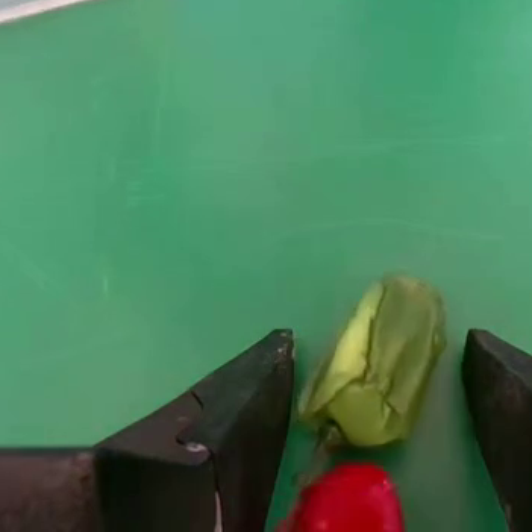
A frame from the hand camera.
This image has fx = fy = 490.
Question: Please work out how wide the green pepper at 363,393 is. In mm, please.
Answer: 21 millimetres

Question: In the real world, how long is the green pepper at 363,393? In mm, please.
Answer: 40 millimetres

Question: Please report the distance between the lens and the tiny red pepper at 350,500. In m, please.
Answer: 0.091 metres

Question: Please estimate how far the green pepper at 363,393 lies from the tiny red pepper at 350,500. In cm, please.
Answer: 2.0 centimetres

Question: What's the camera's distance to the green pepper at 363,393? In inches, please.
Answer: 3.9 inches

